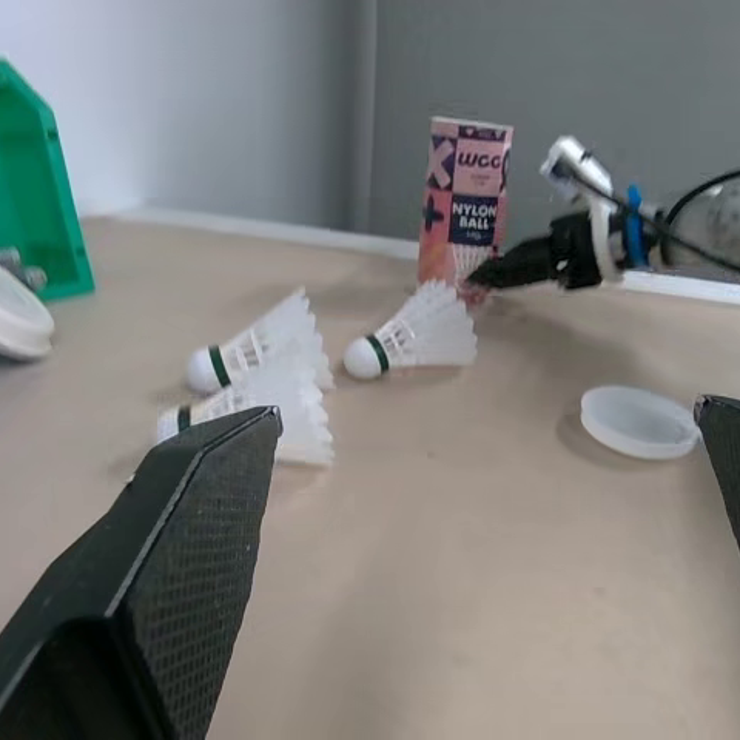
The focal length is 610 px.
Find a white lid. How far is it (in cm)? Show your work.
Location: (635, 423)
Opposite edges: (582, 404), (694, 442)
Size in pixels = √((694 − 582)² + (442 − 404)²) = 118 px
Physical size ≈ 6.4 cm
Distance from the camera = focal length × physical size / size in pixels = 610 × 6.4 / 118 = 33.1 cm
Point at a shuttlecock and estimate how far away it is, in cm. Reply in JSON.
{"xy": [430, 332], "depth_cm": 39.0}
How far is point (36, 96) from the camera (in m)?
0.448
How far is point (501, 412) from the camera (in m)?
0.351
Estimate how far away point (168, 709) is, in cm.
6.1
